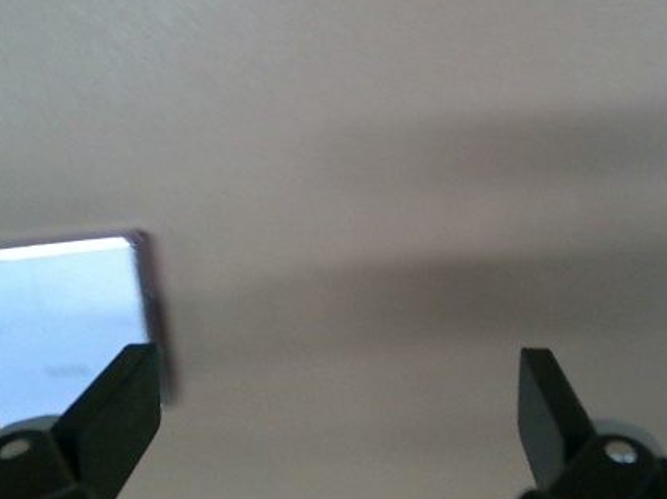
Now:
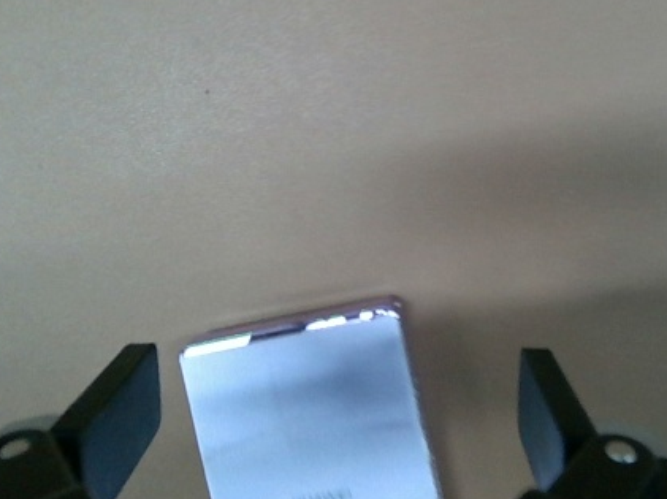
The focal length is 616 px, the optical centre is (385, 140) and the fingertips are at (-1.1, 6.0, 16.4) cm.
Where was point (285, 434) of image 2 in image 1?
[43, 326]
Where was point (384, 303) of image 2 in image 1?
[124, 233]
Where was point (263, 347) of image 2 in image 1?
[30, 262]
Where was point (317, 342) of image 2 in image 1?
[70, 263]
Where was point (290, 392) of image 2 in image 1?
[49, 298]
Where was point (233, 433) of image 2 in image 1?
[5, 322]
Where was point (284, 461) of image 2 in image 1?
[40, 342]
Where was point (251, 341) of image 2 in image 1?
[22, 258]
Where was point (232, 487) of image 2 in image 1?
[3, 357]
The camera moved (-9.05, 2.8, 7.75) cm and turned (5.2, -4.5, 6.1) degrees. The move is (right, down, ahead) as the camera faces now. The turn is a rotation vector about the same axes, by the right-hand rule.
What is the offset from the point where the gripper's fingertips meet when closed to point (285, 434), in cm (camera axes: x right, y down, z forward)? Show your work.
In image 1: (43, 326)
Lens distortion: small
Without the rotation = (43, 326) rotated by (-5.2, 4.5, -6.1) degrees = (118, 413)
Disparity in x = 118 − 285 = -167 px
Pixels from centre = 118 − 385 = -267 px
Depth = (focal length × move right − pixels from centre × move ahead) / disparity = (616 × (-9.05) − (-267) × 7.75) / (-167) = (-5574.8 − (-2069.25)) / (-167) = -3505.55 / (-167) = 21.0 cm
Right of the camera = (x − centre x) × depth / focal length = (285 − 385) × 21.0 / 616 = -3.4 cm
Down from the camera = (y − centre y) × depth / focal length = (434 − 140) × 21.0 / 616 = 10.0 cm
From the fingertips = (right, down, depth) − fingertips = (-3.4, 10.0, 21.0) − (-1.1, 6.0, 16.4) = (-2.3, 4.0, 4.6) cm
Between the fingers? no
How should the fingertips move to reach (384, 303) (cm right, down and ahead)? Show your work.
In image 1: (124, 233)
Lens distortion: small
Without the rotation = (124, 233) rotated by (-5.2, 4.5, -6.1) degrees = (189, 312)
Disparity in x = 189 − 384 = -195 px
Pixels from centre = 189 − 385 = -196 px
Depth = (focal length × move right − pixels from centre × move ahead) / disparity = (616 × (-9.05) − (-196) × 7.75) / (-195) = (-5574.8 − (-1519)) / (-195) = -4055.8 / (-195) = 20.8 cm
Right of the camera = (x − centre x) × depth / focal length = (384 − 385) × 20.8 / 616 = 0.0 cm
Down from the camera = (y − centre y) × depth / focal length = (303 − 140) × 20.8 / 616 = 5.5 cm
From the fingertips = (right, down, depth) − fingertips = (0.0, 5.5, 20.8) − (-1.1, 6.0, 16.4) = (1.1, -0.5, 4.4) cm
Between the fingers? no
